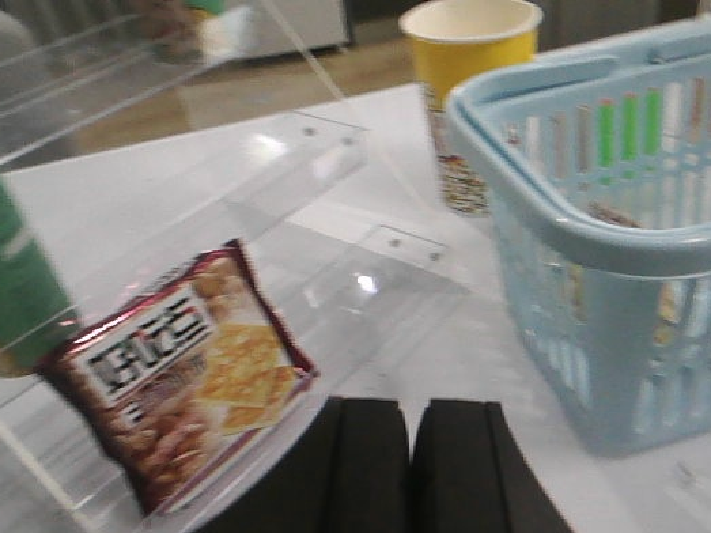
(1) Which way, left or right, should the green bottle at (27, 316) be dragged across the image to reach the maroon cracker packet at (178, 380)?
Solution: right
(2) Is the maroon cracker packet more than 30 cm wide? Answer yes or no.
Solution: no
